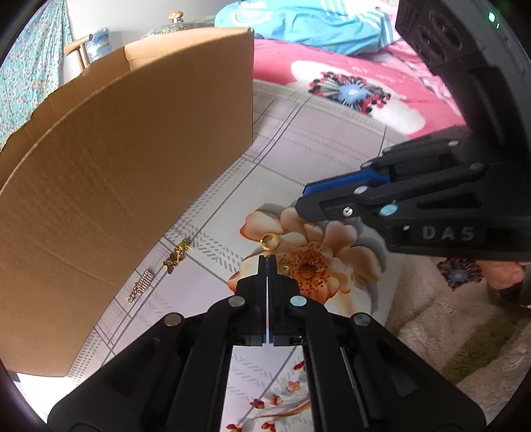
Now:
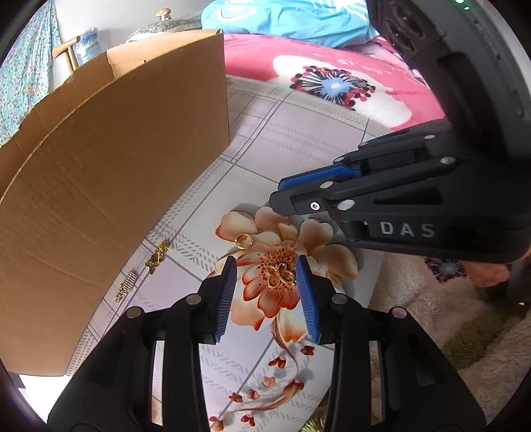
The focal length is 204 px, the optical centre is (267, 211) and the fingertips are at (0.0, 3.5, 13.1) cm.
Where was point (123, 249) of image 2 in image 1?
[140, 246]
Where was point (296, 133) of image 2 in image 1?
[319, 136]
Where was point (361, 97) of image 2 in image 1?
[377, 104]
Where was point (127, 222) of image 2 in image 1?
[147, 217]
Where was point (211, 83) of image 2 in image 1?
[237, 81]
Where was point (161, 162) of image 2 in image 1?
[187, 156]
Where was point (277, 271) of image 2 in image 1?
[303, 272]
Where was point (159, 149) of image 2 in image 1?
[185, 142]
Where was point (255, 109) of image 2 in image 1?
[276, 111]
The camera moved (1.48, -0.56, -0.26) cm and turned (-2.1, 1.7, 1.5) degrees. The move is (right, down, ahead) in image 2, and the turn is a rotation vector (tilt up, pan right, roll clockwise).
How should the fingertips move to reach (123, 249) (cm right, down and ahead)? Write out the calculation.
In image 1: (140, 246)
Lens distortion: too large to triangulate
Depth by eye ≈ 12.0 cm
Right of the camera ≈ -10.4 cm
Down from the camera ≈ 2.8 cm
Offset = (right, down, depth) − fingertips = (-10.4, 2.8, 12.0) − (0.0, 3.5, 13.1) = (-10.4, -0.7, -1.1) cm
Between the fingers? no
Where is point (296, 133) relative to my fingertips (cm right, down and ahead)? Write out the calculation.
In image 1: (319, 136)
Lens distortion: too large to triangulate
Depth by eye ≈ 19.6 cm
Right of the camera ≈ 3.0 cm
Down from the camera ≈ -7.9 cm
Offset = (right, down, depth) − fingertips = (3.0, -7.9, 19.6) − (0.0, 3.5, 13.1) = (3.0, -11.4, 6.5) cm
Between the fingers? no
